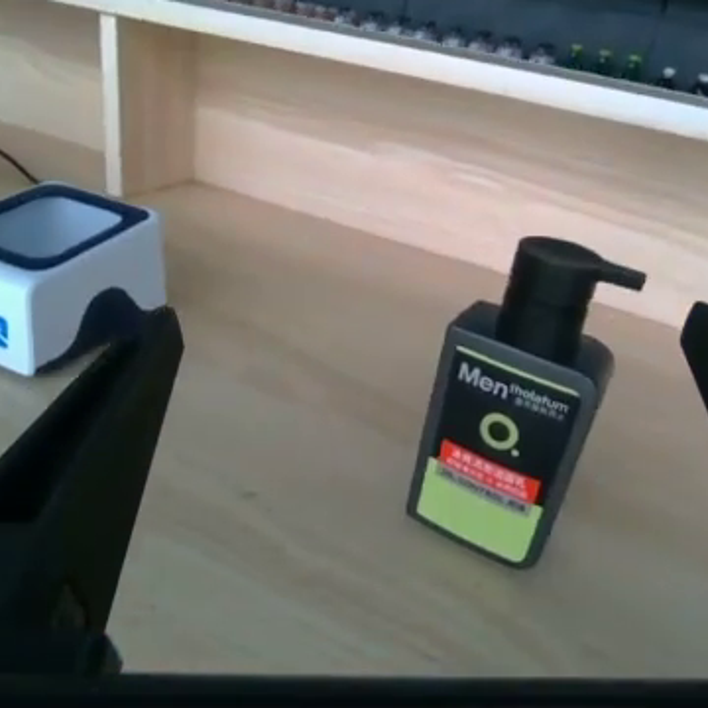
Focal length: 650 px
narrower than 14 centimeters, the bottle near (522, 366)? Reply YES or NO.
YES
